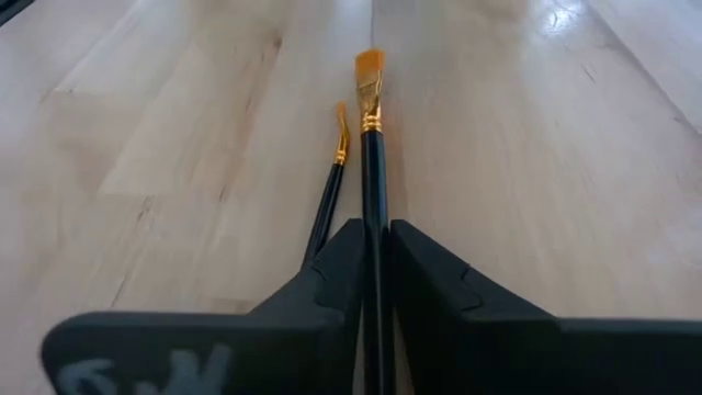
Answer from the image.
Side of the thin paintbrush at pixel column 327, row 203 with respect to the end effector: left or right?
Left.
